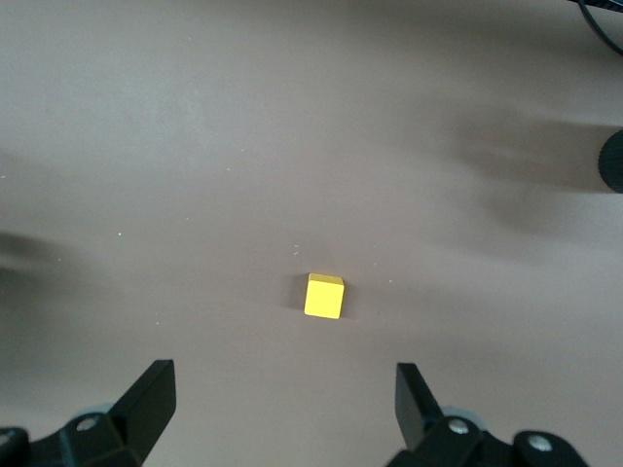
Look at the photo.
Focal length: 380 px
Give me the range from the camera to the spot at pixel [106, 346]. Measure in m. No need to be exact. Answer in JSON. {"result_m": 0.58}
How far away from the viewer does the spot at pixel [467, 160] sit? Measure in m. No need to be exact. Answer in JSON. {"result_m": 0.54}
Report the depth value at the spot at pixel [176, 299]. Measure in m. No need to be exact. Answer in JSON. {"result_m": 0.57}
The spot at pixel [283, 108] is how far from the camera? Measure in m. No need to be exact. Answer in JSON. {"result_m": 0.54}
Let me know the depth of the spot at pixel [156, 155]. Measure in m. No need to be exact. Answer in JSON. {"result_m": 0.54}
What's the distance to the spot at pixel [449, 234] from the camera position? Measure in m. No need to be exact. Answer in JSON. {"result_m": 0.56}
